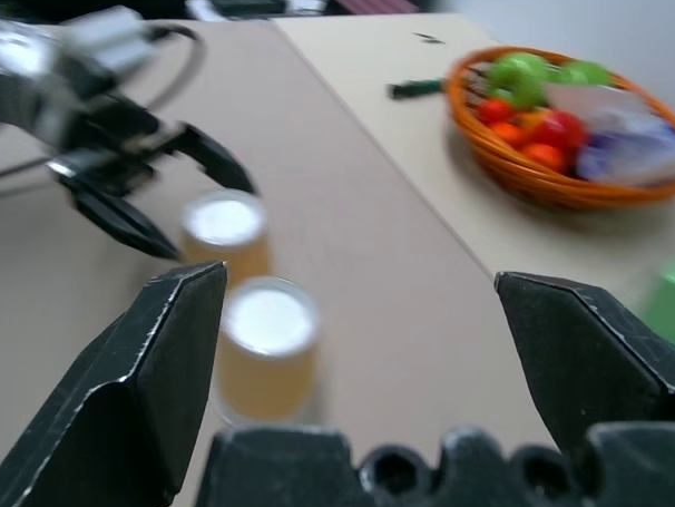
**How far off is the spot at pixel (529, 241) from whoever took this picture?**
about 43.5 centimeters

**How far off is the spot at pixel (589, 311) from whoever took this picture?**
about 7.1 centimeters

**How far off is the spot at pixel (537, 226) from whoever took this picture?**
about 45.3 centimeters

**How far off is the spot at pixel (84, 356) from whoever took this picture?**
about 6.1 centimeters

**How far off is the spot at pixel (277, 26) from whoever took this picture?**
about 70.6 centimeters

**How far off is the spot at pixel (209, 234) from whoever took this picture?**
about 26.2 centimeters

